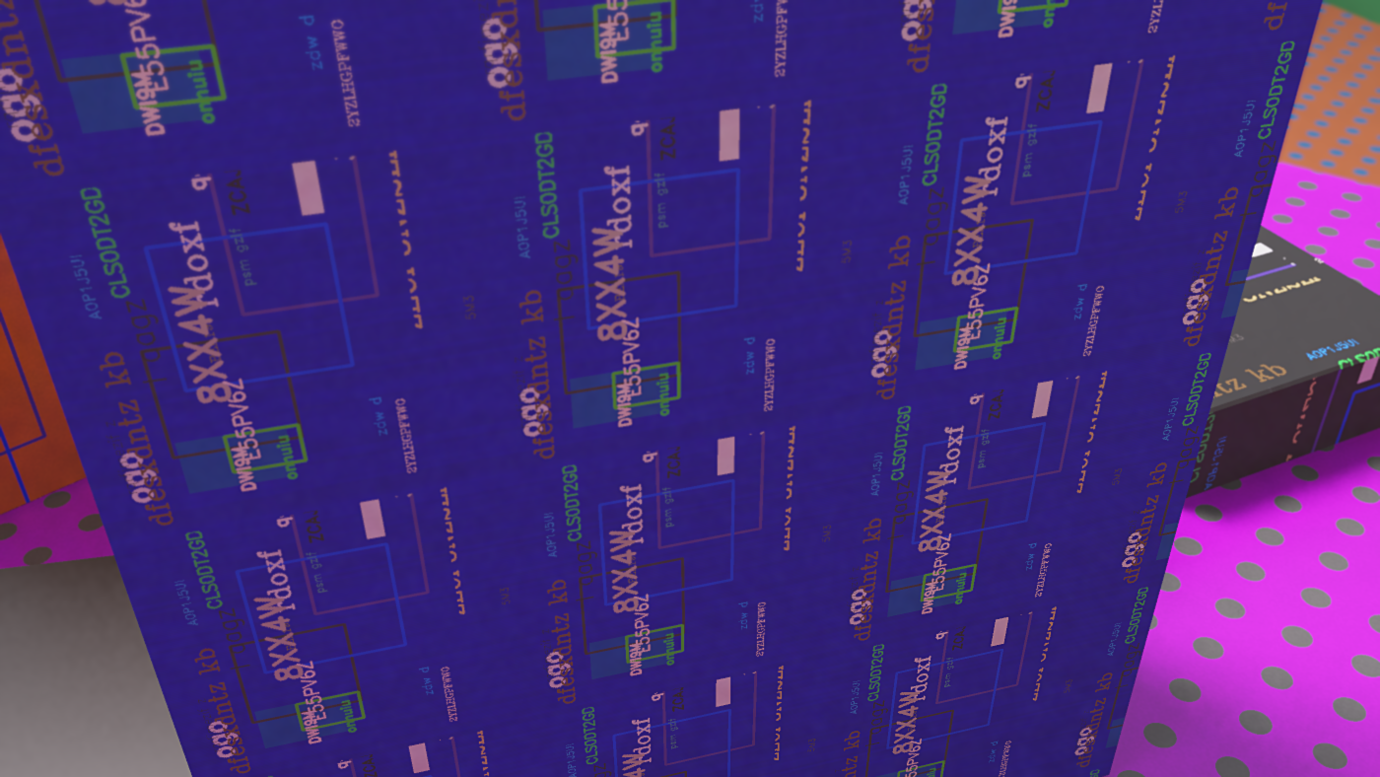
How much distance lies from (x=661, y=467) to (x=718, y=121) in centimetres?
5.4

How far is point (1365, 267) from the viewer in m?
0.438

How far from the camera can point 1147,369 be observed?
21.0 cm

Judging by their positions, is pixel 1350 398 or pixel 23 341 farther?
pixel 1350 398

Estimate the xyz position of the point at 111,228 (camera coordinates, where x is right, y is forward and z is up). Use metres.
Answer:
(-0.066, 0.152, 0.018)

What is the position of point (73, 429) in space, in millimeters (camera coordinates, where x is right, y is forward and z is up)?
(-76, 165, -5)

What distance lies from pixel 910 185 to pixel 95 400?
0.107 m

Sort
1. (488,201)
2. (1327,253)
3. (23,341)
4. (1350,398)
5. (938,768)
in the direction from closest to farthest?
(488,201)
(938,768)
(23,341)
(1350,398)
(1327,253)

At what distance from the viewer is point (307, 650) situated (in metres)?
0.196

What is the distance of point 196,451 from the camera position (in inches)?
6.76

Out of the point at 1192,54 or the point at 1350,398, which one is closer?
the point at 1192,54

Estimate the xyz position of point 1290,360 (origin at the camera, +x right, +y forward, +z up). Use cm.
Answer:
(15.5, 34.5, 0.7)

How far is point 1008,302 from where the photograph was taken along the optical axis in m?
0.194

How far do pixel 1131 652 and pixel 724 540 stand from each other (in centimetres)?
9.4

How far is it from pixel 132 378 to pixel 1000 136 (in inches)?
4.53

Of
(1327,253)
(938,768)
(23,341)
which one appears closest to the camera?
(938,768)

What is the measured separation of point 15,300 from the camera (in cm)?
32.0

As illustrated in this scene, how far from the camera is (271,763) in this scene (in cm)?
20.7

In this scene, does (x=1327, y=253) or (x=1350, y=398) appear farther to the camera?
(x=1327, y=253)

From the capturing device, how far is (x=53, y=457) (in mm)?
345

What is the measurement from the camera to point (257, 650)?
194mm

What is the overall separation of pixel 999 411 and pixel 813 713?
2.64 inches

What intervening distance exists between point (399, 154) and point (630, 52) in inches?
1.16
